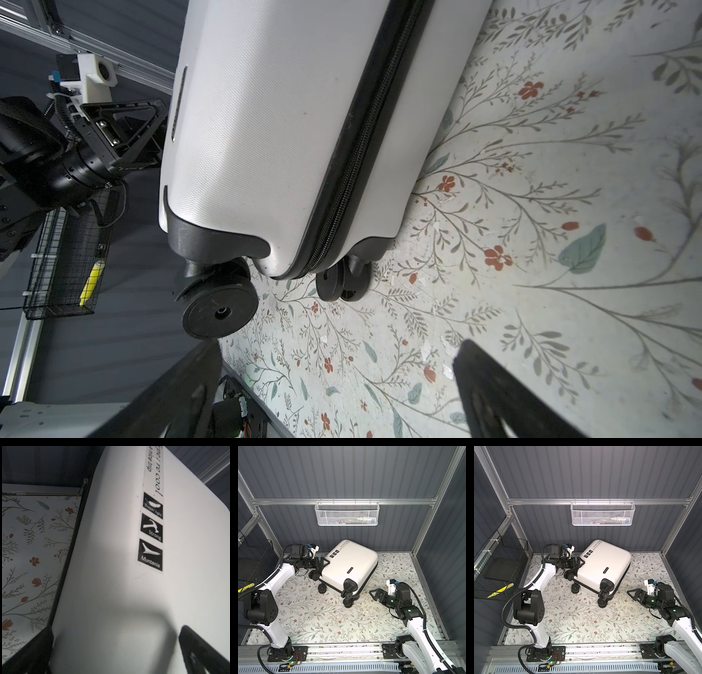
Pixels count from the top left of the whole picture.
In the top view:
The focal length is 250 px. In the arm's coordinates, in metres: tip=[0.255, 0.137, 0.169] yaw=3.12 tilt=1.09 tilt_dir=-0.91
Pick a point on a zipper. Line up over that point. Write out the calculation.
Zipper: pixel (360, 149)
Where the gripper would land: (490, 321)
Gap right in the picture ≈ -0.027 m
Gap up in the picture ≈ 0.112 m
Picture right, in the arm's axes = (cos(yaw), sin(yaw)) = (cos(3.12), sin(3.12)) = (-1.000, 0.022)
Picture up, in the arm's axes = (-sin(yaw), cos(yaw)) = (-0.022, -1.000)
Move = gap right · picture right + gap up · picture up = -0.027 · (-1.000, 0.022) + 0.112 · (-0.022, -1.000) = (0.025, -0.113) m
Target = tip + move = (0.255, 0.137) + (0.025, -0.113) = (0.280, 0.024) m
Length of the move = √(0.025² + (-0.113)²) = 0.116 m
Lined up to begin with (within 0.02 m)? 0.116 ≥ 0.02, so no
